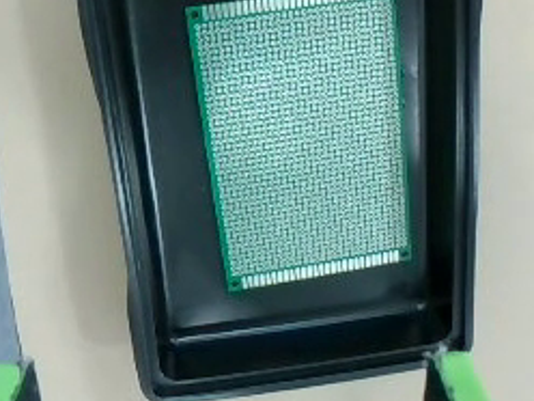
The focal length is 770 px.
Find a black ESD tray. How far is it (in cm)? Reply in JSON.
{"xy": [205, 341], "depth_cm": 32.0}
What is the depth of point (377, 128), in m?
0.30
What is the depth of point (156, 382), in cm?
29.8
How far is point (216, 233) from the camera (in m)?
0.31
